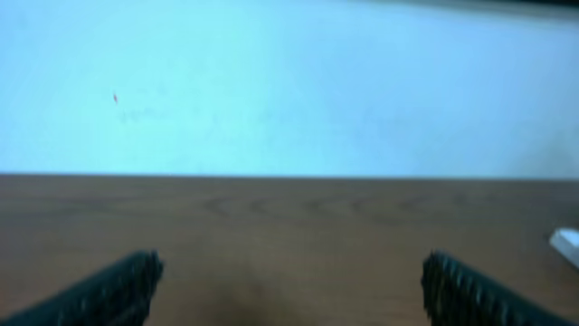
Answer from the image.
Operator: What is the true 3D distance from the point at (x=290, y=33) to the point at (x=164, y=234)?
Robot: It comes to 40.2 cm.
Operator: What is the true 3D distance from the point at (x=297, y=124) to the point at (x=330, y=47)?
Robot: It comes to 15.9 cm.
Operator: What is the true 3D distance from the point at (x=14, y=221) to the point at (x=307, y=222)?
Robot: It comes to 48.4 cm.
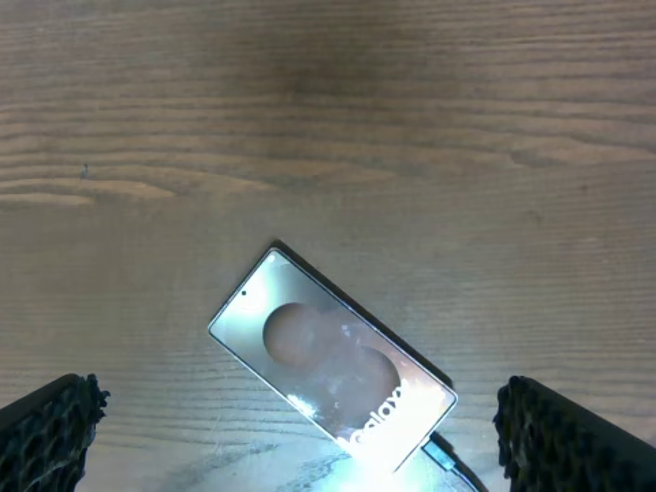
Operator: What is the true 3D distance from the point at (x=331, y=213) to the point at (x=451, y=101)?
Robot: It comes to 11.6 cm.
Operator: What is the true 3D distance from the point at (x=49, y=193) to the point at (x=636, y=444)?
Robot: It comes to 35.7 cm.
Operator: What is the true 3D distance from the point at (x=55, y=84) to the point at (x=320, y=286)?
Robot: It comes to 24.8 cm.
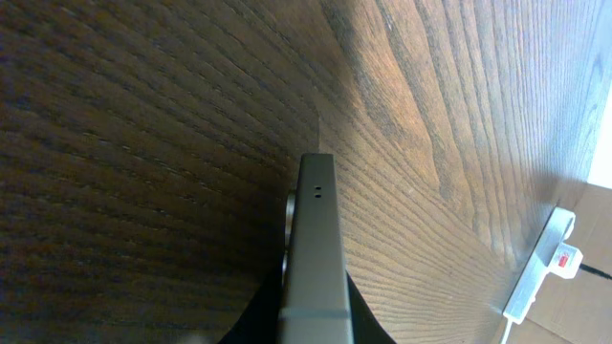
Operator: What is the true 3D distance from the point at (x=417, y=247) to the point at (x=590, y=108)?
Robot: It comes to 45.7 cm.
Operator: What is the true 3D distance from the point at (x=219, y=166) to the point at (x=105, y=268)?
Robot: It comes to 3.0 cm.
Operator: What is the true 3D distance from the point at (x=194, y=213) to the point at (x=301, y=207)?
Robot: It comes to 2.4 cm.
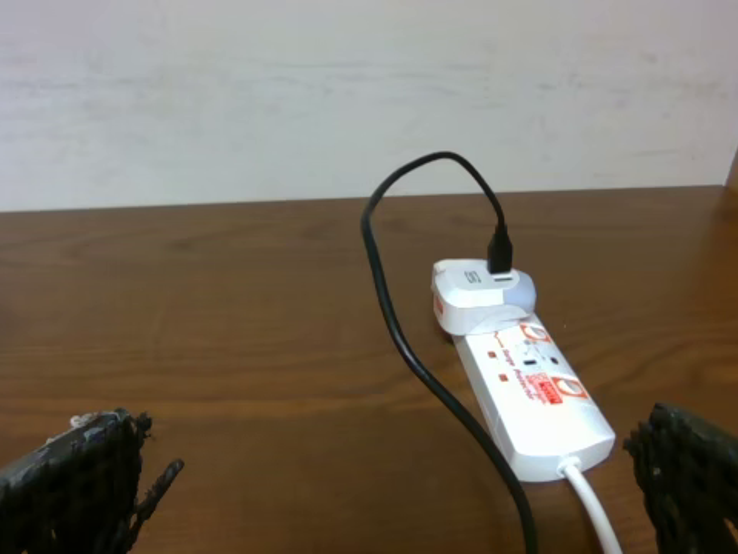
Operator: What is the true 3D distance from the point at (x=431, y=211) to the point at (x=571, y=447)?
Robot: It comes to 35.9 cm.
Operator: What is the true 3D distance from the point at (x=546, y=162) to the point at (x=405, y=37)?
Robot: It comes to 24.0 cm.
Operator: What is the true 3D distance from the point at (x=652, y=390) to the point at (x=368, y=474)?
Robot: It comes to 21.0 cm.
